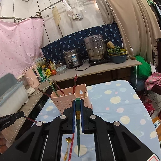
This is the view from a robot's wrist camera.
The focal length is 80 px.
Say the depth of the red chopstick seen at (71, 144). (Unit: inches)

Roughly 9.3 in

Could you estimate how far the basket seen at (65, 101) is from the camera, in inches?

Roughly 13.8 in

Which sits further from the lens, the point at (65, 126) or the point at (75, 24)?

The point at (75, 24)

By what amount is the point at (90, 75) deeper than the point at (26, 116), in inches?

Roughly 19.0 in

